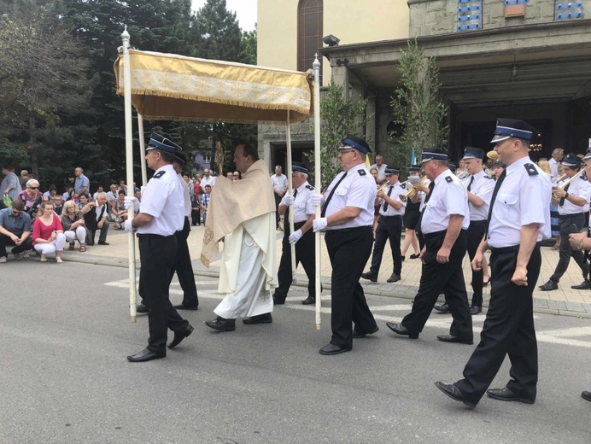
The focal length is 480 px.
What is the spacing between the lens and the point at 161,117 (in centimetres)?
640

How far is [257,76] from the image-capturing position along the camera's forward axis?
4.93 meters

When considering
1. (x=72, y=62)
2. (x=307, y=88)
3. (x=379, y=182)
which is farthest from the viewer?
(x=72, y=62)

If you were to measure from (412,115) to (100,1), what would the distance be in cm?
1938

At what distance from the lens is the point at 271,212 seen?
5.35 metres

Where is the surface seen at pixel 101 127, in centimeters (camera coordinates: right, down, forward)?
(-998, -485, 2469)

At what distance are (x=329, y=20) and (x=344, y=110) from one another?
6.56m

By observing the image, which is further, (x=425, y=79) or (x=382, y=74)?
(x=382, y=74)

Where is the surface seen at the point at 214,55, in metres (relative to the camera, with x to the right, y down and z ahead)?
(-5.85, -12.05, 34.88)

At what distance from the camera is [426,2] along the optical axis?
564 inches

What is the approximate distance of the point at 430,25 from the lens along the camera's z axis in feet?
47.3

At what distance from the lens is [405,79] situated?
12547mm

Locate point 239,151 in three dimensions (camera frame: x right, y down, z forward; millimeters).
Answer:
(-626, -788, 5379)

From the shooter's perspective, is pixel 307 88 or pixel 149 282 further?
pixel 307 88

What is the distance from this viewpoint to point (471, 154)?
19.7 feet

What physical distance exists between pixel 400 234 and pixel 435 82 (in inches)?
278

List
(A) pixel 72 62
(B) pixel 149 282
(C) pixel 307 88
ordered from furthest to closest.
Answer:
(A) pixel 72 62, (C) pixel 307 88, (B) pixel 149 282

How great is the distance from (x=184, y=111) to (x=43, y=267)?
466 cm

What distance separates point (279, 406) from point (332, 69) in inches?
494

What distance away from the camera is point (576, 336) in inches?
206

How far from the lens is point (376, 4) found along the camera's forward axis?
57.3ft

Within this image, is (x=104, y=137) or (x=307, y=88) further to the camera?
(x=104, y=137)

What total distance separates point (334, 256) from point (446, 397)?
1618 millimetres
